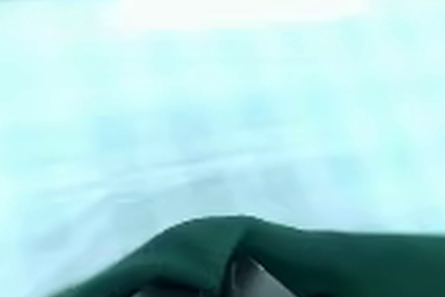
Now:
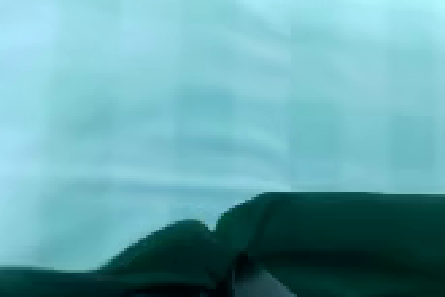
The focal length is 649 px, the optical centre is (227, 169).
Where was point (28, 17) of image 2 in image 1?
out of view
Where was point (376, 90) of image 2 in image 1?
[150, 105]
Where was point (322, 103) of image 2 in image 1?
[111, 125]
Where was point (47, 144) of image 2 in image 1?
out of view
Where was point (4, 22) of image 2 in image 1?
out of view
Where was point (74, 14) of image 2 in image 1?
out of view
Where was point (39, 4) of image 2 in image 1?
out of view
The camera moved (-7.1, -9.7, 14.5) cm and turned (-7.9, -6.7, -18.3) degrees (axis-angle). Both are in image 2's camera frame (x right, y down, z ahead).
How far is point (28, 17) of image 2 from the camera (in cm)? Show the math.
In image 1: out of view, so can't triangulate
Depth ≈ 39.1 cm
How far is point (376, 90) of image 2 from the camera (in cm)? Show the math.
In image 1: (150, 105)
Lens distortion: small
With the camera's turn undone = (150, 105) rotated by (7.9, 6.7, 18.3) degrees = (263, 5)
Disparity in x = 263 - 376 = -113 px
Pixels from centre = 263 - 227 = 36 px
Depth = (focal length * move right - pixels from centre * move ahead) / disparity = (649 * (-7.1) - 36 * 14.5) / (-113) = (-4607.9 - 522) / (-113) = -5129.9 / (-113) = 45.4 cm
